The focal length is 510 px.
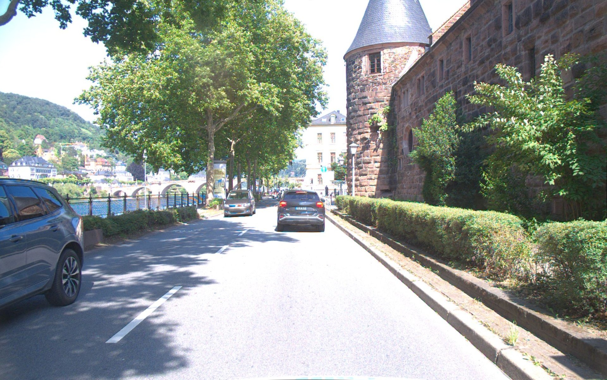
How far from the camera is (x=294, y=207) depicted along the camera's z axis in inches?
701

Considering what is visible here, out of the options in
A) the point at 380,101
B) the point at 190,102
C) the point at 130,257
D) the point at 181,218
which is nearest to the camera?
the point at 130,257

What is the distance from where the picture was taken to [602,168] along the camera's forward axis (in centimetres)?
1187

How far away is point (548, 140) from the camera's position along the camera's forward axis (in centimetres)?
1301

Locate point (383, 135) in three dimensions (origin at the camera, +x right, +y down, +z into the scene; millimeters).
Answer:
(5673, -3714, 38553)

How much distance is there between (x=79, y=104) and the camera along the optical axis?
38282 mm

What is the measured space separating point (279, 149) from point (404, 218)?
208 feet

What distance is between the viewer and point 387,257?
10.5 metres

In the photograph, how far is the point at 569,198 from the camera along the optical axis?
12606 mm

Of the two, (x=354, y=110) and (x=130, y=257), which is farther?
(x=354, y=110)

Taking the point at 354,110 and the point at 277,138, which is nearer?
the point at 354,110

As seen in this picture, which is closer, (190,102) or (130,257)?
(130,257)

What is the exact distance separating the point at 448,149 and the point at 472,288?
14.5 meters

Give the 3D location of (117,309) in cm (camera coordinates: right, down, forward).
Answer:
(-245, 150, 656)

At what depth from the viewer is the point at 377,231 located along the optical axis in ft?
47.8

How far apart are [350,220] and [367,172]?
17.9 m

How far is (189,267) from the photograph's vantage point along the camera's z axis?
1005cm

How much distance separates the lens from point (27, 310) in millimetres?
6669

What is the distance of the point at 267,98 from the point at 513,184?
25.2m

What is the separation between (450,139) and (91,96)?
2720cm

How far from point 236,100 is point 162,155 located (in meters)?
8.94

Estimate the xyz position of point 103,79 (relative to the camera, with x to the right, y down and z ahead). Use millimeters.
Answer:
(-15452, -7710, 38572)

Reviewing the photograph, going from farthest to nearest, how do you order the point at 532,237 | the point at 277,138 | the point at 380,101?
the point at 277,138 → the point at 380,101 → the point at 532,237
